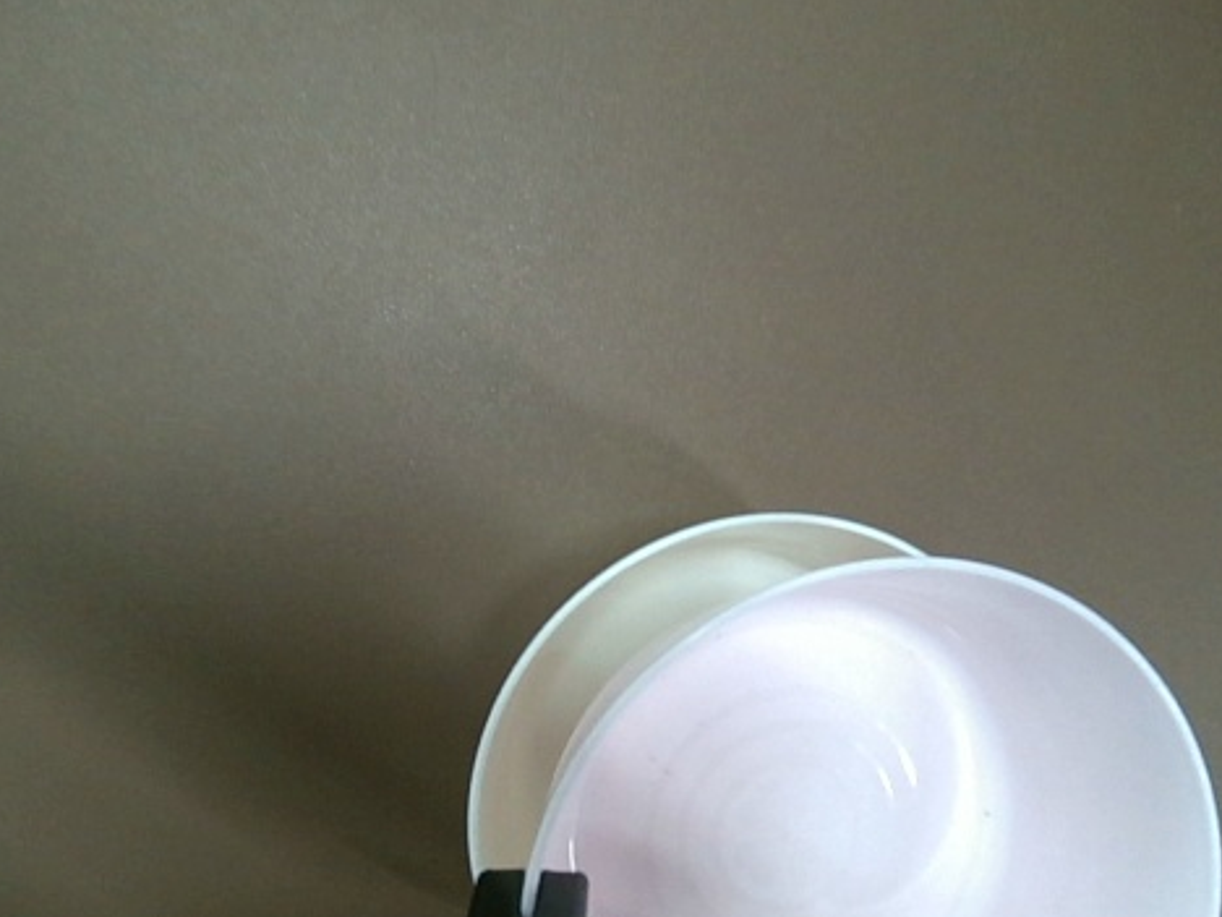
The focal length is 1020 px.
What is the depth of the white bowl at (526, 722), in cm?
23.3
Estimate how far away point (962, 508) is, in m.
0.24
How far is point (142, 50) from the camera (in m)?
0.20
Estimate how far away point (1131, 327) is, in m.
0.24
